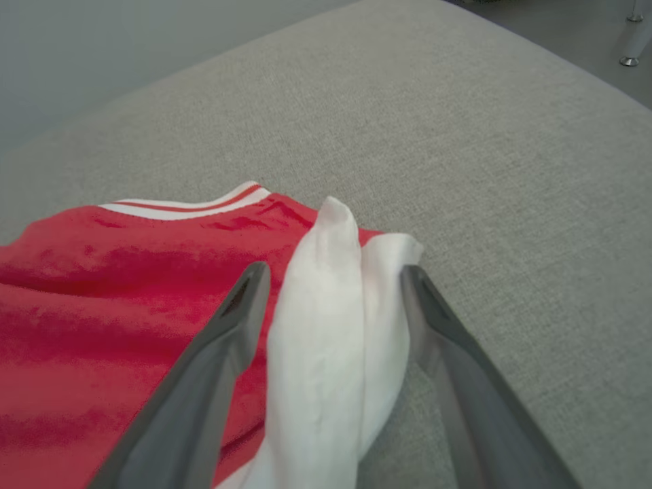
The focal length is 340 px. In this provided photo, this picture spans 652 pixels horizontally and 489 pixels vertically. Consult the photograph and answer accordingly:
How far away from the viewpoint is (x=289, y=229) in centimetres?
17.0

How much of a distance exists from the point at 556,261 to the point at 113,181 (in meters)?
0.266

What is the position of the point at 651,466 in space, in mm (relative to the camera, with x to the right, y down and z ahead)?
(104, 71, 101)

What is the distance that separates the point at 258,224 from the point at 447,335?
0.117m

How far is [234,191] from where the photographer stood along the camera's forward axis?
0.194 meters

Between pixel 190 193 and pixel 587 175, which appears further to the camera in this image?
pixel 190 193

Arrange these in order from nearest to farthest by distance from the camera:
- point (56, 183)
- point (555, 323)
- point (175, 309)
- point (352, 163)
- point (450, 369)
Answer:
point (450, 369) < point (555, 323) < point (175, 309) < point (352, 163) < point (56, 183)

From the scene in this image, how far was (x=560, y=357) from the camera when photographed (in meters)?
0.124

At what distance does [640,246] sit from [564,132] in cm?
7.7

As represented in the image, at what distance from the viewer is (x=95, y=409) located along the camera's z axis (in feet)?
0.438

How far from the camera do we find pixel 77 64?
0.475 metres

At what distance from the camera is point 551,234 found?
15.1 cm

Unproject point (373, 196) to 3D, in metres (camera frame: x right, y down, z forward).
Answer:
(0.026, -0.026, 0.181)

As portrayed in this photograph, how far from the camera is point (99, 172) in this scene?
0.238 meters

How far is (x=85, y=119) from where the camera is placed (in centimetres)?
30.7

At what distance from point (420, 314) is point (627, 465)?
0.296 ft

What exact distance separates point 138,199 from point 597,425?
0.249 meters

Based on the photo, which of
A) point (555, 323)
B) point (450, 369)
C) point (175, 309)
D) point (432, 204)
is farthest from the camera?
point (432, 204)

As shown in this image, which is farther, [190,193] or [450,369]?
[190,193]

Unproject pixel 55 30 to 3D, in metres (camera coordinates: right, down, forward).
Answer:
(-0.372, -0.294, 0.435)

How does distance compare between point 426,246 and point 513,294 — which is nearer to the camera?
point 513,294

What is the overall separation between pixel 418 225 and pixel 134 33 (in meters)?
0.534

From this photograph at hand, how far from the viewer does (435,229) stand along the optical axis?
0.165 m
